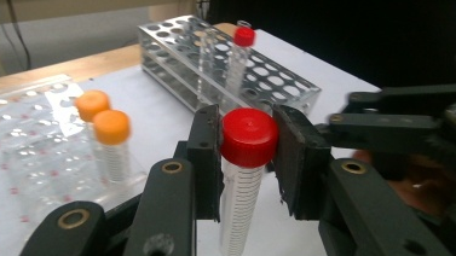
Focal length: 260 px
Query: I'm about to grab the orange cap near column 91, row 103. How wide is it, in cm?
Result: The width across the orange cap near column 91, row 103 works out to 2.0 cm.
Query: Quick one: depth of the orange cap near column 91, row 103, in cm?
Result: From where the picture was taken, the orange cap near column 91, row 103 is about 16.3 cm away.
